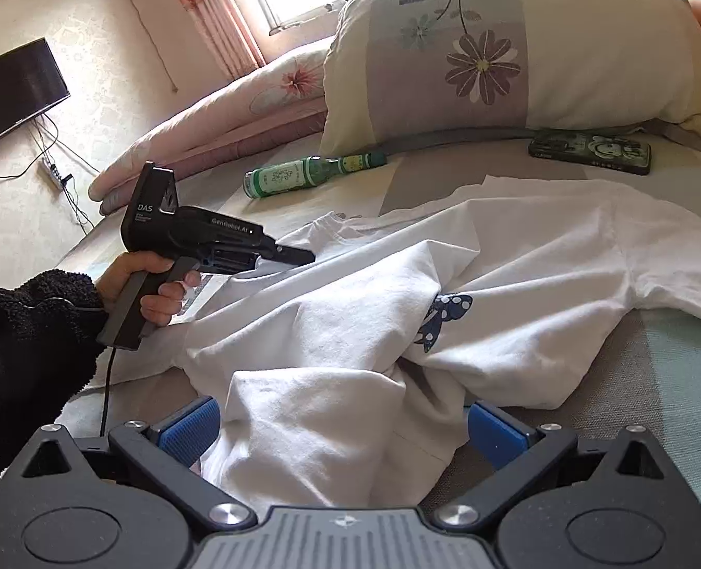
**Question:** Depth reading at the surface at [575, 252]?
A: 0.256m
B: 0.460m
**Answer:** A

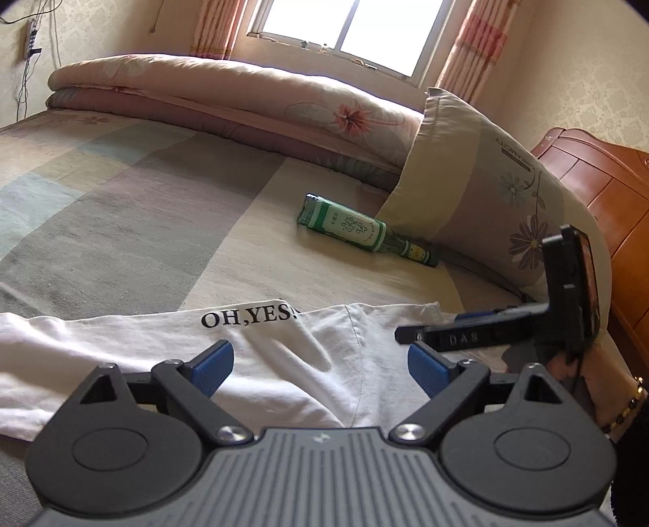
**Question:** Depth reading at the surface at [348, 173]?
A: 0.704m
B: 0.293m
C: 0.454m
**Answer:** A

